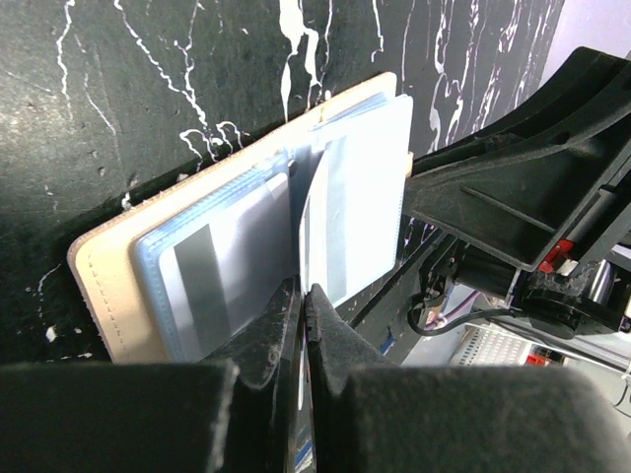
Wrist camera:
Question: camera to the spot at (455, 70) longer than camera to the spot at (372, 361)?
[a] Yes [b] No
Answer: [a] Yes

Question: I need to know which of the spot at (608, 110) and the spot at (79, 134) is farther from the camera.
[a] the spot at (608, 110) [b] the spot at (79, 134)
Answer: [a] the spot at (608, 110)

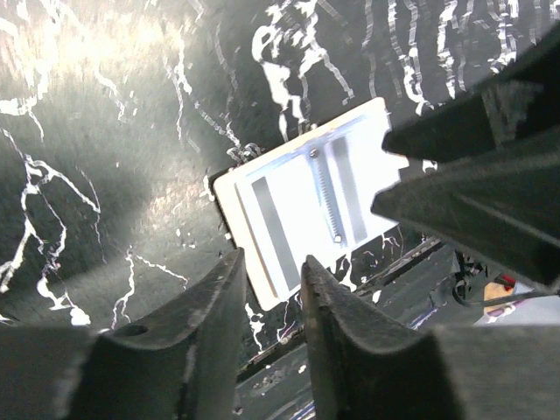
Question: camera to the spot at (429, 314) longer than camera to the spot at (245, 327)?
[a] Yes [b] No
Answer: [a] Yes

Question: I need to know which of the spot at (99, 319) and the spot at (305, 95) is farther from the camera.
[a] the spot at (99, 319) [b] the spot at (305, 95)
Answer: [b] the spot at (305, 95)

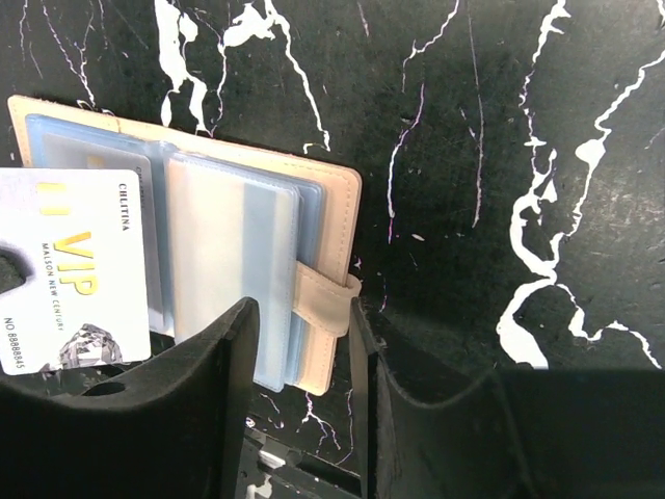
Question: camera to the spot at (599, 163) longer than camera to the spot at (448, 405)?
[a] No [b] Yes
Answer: [b] Yes

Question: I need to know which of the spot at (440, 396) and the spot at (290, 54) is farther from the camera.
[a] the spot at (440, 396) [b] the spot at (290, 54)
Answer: [b] the spot at (290, 54)

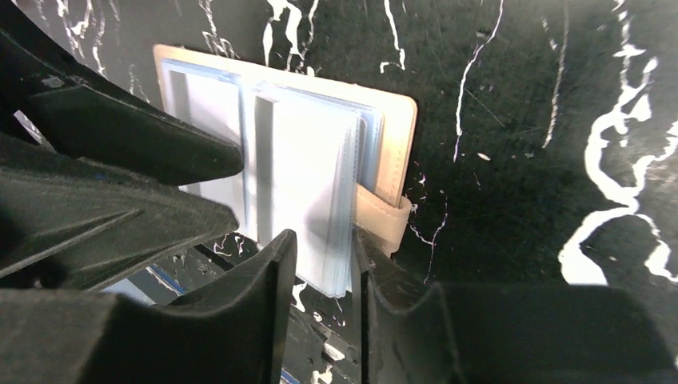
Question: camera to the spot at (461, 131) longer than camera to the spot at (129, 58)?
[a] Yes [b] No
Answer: [b] No

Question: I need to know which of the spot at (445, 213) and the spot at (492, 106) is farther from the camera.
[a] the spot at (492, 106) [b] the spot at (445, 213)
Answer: [b] the spot at (445, 213)

